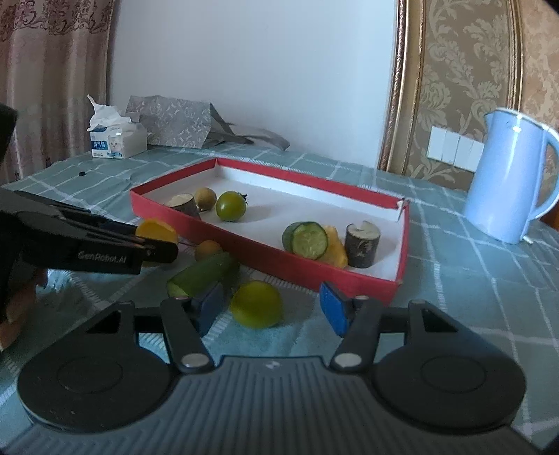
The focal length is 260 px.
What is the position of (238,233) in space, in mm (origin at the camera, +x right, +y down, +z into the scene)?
(-37, 13, 291)

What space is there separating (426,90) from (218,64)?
693 millimetres

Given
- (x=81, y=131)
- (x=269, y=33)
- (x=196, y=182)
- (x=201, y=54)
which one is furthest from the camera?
(x=81, y=131)

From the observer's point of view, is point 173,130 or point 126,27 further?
point 126,27

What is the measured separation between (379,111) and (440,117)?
0.639 ft

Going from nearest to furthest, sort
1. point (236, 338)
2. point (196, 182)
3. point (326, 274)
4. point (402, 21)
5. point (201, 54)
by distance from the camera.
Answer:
point (236, 338), point (326, 274), point (196, 182), point (402, 21), point (201, 54)

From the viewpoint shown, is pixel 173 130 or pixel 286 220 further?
pixel 173 130

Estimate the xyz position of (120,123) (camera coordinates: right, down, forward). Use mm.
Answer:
(-363, -234, 517)

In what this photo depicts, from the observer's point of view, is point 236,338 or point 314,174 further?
point 314,174

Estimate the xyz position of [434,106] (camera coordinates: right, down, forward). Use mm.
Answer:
(439, -310, 555)

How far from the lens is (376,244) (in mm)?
242

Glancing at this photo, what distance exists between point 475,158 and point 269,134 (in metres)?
0.593

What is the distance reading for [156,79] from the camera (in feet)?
2.995

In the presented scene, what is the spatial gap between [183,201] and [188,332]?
0.223 meters

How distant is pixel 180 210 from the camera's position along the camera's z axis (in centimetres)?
26.8

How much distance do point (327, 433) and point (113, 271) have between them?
5.67 inches

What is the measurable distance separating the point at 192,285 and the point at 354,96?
2.453 feet

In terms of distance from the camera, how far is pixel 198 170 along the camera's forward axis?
40.9 cm

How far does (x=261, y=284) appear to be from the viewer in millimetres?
180

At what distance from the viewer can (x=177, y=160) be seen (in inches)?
21.16

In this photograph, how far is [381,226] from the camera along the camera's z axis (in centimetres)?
32.3

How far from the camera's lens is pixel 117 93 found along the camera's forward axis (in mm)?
1012

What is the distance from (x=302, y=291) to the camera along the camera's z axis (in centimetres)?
21.7
